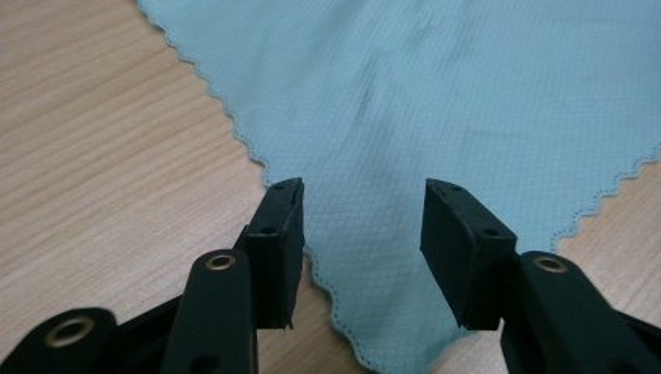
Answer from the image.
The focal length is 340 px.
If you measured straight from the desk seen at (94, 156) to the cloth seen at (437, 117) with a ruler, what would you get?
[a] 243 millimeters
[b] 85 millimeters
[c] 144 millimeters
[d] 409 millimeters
c

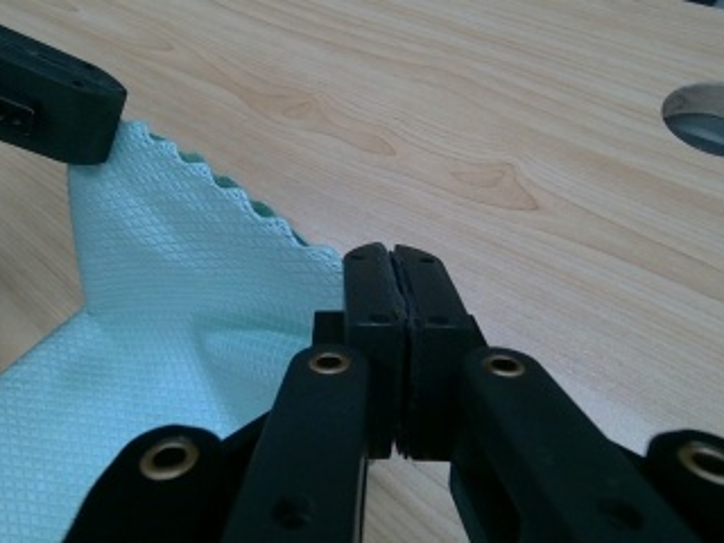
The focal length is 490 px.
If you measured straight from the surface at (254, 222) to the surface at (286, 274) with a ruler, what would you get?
14 millimeters

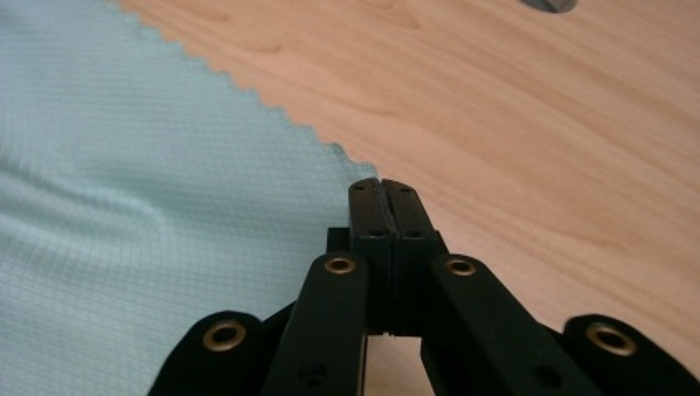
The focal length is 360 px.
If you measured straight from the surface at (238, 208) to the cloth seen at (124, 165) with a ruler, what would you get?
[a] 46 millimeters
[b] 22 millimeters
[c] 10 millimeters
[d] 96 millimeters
a

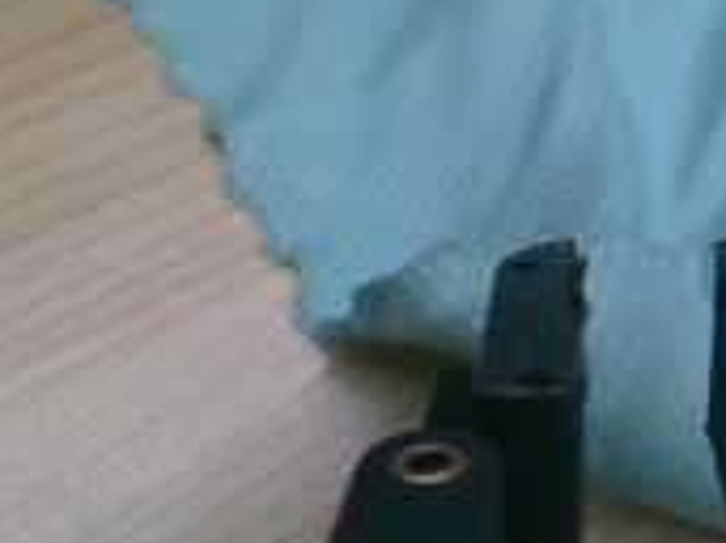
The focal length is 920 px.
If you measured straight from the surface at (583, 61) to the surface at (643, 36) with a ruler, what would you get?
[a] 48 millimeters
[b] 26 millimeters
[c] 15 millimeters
c

